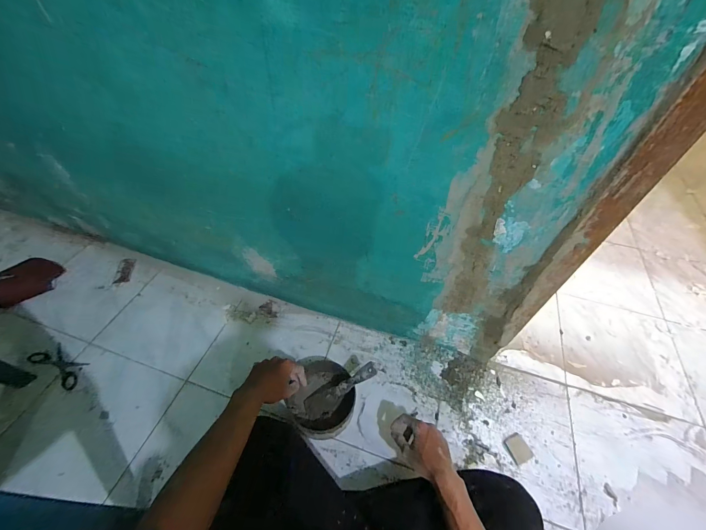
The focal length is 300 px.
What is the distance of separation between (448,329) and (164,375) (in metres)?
0.704

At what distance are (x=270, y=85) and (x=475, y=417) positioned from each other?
2.575ft

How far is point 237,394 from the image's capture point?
1.700 ft

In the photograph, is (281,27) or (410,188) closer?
(281,27)

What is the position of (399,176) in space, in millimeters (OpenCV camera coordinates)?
(74, -140, 476)

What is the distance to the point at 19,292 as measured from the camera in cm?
84.3

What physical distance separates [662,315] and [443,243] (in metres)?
0.835

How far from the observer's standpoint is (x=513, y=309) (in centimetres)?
61.0

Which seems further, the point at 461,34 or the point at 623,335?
the point at 623,335

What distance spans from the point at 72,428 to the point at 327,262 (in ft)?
2.170

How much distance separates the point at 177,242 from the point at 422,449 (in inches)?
32.58

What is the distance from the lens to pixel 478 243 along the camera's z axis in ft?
1.695

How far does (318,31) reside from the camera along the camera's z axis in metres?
0.368

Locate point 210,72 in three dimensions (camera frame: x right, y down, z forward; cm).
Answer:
(-21.4, -28.7, 45.0)

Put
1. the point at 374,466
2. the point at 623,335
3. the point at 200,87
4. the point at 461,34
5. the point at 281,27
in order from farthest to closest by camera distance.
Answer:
the point at 623,335 > the point at 374,466 > the point at 200,87 > the point at 281,27 > the point at 461,34

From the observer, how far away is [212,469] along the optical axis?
0.402 metres

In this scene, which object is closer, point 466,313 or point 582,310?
point 466,313

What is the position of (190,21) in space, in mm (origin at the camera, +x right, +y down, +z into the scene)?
(-218, -328, 405)

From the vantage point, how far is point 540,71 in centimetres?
32.4

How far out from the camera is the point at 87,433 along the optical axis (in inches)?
25.71

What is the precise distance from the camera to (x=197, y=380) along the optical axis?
0.742 metres

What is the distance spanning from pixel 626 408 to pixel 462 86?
844 millimetres

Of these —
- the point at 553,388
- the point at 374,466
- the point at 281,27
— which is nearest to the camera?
the point at 281,27
